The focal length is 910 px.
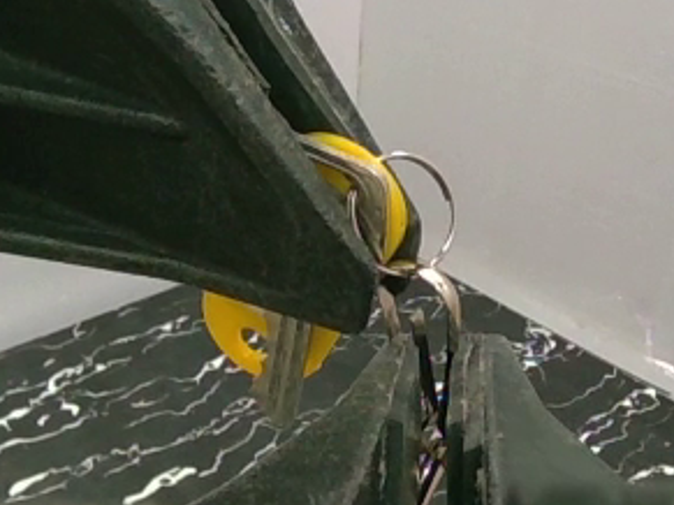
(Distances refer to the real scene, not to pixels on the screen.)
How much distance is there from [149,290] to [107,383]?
129 millimetres

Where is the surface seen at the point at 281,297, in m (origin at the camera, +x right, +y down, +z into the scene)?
(-0.008, 0.006, 0.134)

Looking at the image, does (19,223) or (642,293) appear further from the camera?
(642,293)

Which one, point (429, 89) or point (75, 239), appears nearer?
point (75, 239)

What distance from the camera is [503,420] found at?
0.10 metres

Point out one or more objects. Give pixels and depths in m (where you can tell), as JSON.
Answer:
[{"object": "yellow key", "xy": [357, 179], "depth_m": 0.128}, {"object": "keyring", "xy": [422, 198]}]

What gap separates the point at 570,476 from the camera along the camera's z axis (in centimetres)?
8.2

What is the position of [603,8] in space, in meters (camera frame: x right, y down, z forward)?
(0.215, -0.199, 0.715)

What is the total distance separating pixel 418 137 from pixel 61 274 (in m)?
0.35

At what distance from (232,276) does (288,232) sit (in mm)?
13

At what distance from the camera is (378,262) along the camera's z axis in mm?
131

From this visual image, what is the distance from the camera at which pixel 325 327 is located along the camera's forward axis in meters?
0.14

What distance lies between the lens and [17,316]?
787 millimetres

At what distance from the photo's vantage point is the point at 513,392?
10.9cm

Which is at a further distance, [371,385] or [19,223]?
[19,223]

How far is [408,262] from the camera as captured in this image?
0.444 ft

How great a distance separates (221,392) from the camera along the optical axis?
720mm

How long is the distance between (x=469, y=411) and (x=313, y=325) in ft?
0.15
